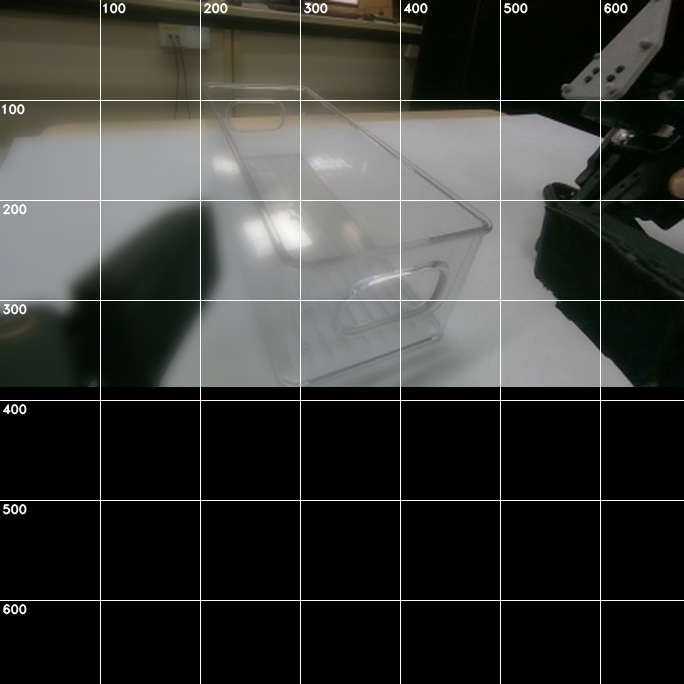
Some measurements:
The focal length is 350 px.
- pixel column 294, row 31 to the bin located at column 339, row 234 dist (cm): 104.5
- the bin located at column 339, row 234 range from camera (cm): 26.6
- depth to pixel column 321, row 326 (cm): 14.4
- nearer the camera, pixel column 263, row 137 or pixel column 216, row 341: pixel column 216, row 341
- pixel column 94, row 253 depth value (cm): 22.2
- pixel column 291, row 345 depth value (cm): 14.5
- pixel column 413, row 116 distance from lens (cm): 64.3
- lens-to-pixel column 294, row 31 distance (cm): 113.5
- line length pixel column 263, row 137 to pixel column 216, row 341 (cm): 22.6
